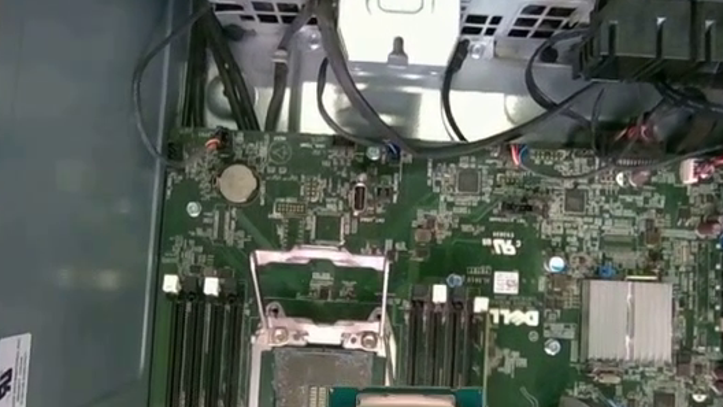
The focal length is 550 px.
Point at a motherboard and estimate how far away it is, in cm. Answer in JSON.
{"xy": [530, 287], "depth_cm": 29.0}
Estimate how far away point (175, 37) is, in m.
0.292
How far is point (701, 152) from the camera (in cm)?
29.1
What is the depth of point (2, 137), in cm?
15.4
